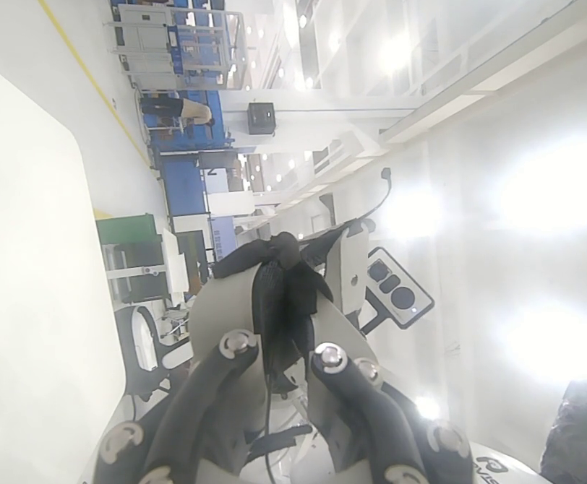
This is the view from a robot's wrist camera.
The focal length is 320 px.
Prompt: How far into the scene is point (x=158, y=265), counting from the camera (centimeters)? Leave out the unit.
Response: 222.1

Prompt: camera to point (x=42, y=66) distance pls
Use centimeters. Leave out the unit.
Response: 217.2

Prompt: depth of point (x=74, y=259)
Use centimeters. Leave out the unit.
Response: 58.3

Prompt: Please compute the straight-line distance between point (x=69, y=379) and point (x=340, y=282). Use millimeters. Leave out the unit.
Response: 533

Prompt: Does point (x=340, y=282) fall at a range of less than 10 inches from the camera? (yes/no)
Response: Yes.

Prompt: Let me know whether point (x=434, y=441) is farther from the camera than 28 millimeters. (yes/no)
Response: Yes.

